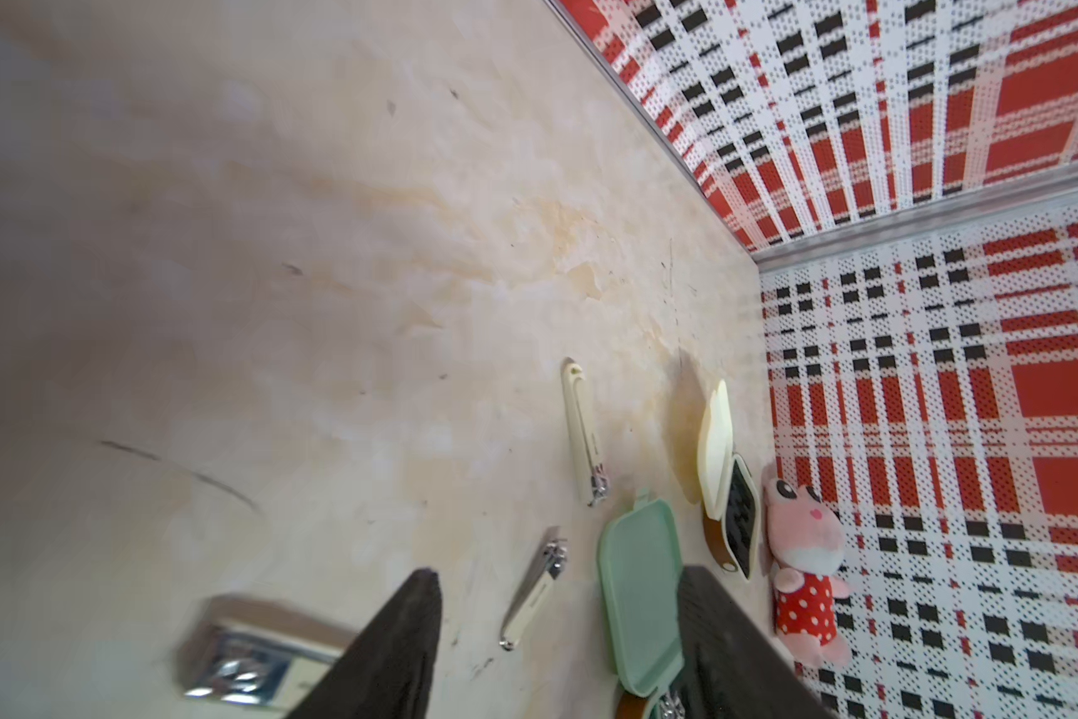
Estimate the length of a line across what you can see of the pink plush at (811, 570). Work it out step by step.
Physical span ~ 7.8 cm
Edges: (776, 574), (837, 568)
Apparent span = sqrt((837 - 776)**2 + (574 - 568)**2) = 61 px
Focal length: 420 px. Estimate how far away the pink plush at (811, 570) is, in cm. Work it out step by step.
Depth = focal length * physical span / apparent span = 420 * 7.8 / 61 = 53.7 cm
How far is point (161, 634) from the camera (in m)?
0.122
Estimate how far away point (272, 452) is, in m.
0.149
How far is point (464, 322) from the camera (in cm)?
22.4
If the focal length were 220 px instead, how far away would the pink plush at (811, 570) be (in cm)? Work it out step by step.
Depth = focal length * physical span / apparent span = 220 * 7.8 / 61 = 28.1 cm
